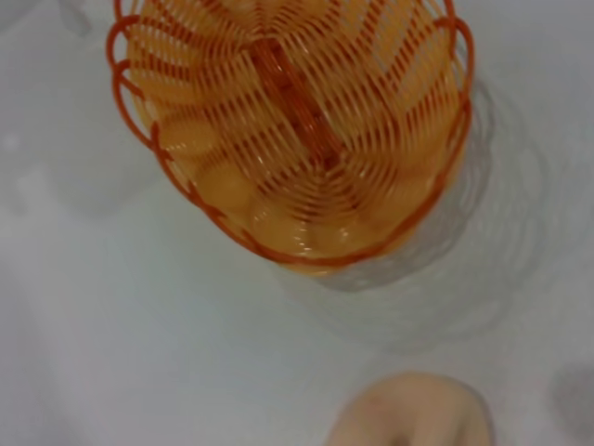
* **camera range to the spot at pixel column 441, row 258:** 250 mm
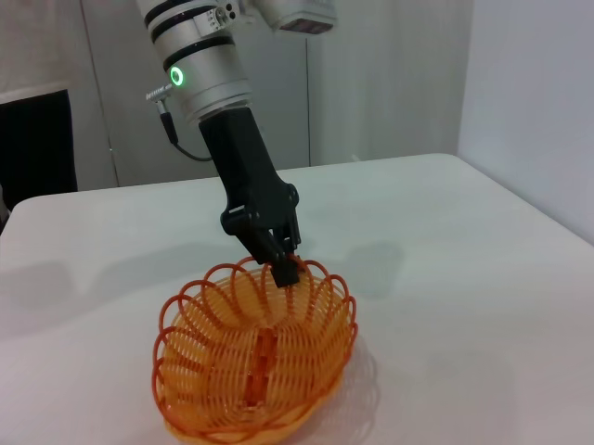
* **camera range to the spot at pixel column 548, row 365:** 435 mm
